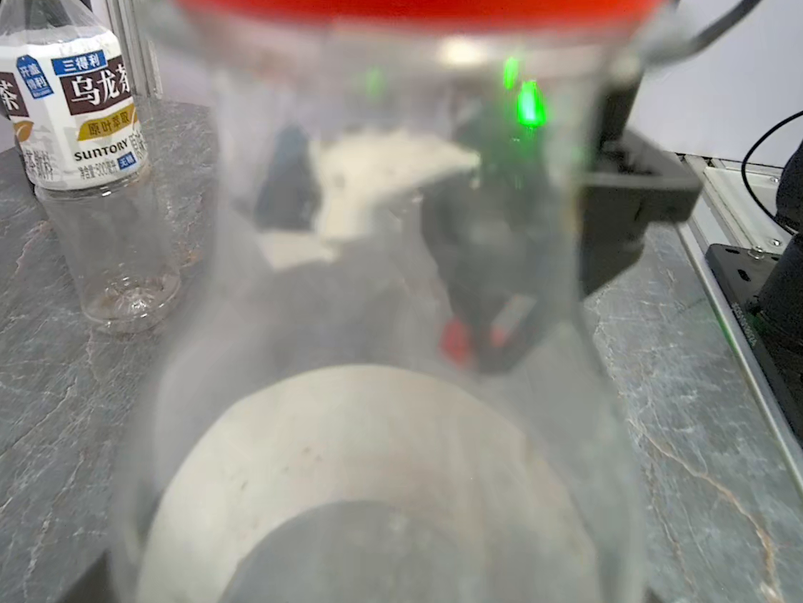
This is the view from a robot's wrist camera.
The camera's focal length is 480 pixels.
**Question:** Along the hand's own axes, what displacement gets it to the shorter bottle seen at column 54, row 60 in centimetres? Just the number. Use signs: + is left and up and forward.
**Answer:** (14.1, 5.7, 18.0)

